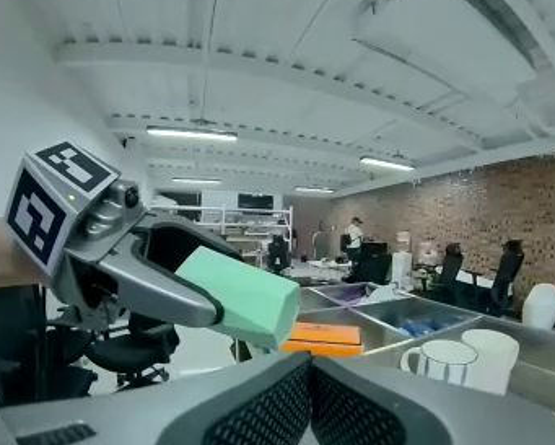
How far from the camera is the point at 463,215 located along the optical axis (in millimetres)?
3411

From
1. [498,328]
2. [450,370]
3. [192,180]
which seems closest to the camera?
[450,370]

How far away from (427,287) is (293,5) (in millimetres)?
3699

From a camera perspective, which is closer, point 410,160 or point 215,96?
point 215,96

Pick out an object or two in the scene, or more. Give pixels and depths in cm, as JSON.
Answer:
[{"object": "cup", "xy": [240, 289], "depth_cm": 17.3}, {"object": "mugs", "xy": [451, 359], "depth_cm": 22.8}]

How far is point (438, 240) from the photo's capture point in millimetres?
3836

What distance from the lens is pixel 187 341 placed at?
246.5 cm

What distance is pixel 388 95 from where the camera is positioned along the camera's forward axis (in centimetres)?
248.3

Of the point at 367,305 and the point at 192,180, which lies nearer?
the point at 367,305

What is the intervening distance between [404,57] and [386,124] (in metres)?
1.750

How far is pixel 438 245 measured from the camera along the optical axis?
150.79 inches

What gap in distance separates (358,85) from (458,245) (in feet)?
7.528

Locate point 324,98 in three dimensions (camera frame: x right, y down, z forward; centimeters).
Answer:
(52.9, -147.7, 270.9)

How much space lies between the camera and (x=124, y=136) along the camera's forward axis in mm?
3797

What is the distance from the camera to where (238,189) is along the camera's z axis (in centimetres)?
492.3

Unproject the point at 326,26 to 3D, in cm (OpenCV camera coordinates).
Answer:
(33.7, -154.6, 162.4)

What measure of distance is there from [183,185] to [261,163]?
164.8cm

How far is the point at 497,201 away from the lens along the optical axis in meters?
2.863
